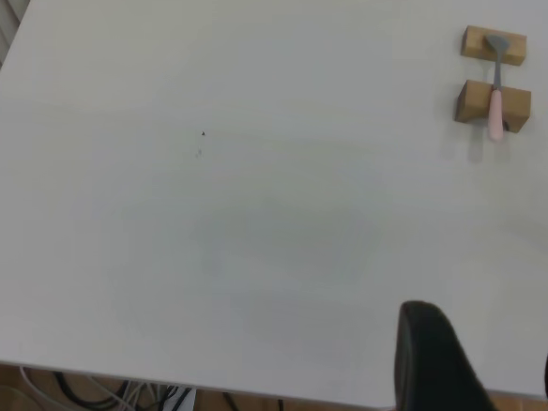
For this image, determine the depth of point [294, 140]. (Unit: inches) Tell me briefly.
Point [294, 140] sits about 22.1 in away.
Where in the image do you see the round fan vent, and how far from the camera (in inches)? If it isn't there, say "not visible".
not visible
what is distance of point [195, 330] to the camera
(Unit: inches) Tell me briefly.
18.6 in, roughly.
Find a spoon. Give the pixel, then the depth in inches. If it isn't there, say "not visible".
[496, 100], 21.2 in
